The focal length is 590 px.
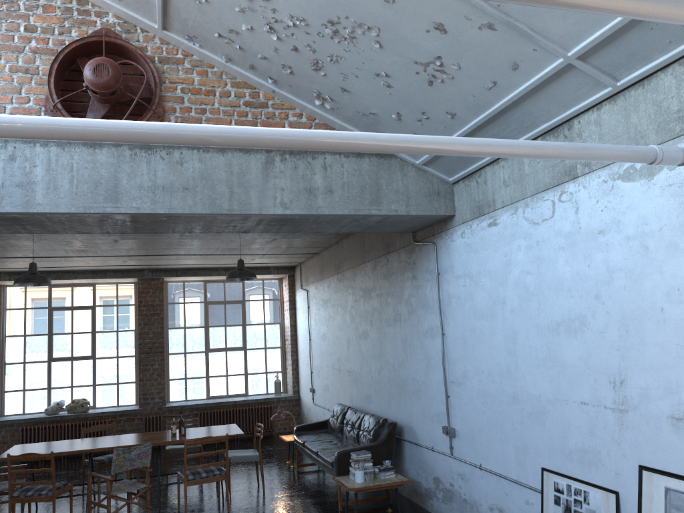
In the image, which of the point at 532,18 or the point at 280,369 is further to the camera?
the point at 280,369

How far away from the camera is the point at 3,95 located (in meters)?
5.42

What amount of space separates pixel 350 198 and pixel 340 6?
83.8 inches

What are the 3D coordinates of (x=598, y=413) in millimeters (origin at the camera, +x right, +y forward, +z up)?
(1906, 4396, -1162)

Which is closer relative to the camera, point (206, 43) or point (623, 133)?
point (623, 133)

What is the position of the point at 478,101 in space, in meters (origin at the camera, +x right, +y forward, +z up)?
(1.13, 4.92, 1.29)

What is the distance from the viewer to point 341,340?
420 inches

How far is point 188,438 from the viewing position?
816 centimetres

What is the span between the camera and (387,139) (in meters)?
2.81

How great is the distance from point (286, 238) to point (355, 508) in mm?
4841

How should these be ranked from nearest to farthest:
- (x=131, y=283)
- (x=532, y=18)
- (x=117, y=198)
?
(x=532, y=18) → (x=117, y=198) → (x=131, y=283)

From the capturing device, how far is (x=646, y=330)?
395cm

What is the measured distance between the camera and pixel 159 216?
5.73m

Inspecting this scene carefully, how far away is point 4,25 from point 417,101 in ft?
12.8

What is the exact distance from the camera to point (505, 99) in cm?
472

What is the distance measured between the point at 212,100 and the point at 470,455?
455cm

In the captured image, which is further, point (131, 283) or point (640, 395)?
point (131, 283)

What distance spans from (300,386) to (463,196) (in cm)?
878

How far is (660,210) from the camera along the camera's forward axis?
382cm

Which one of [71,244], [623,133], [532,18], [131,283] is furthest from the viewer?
[131,283]

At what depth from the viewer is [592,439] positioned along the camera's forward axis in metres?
4.46

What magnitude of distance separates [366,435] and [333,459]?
2.06 ft

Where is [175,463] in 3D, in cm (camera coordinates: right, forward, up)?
(-308, 1093, -383)
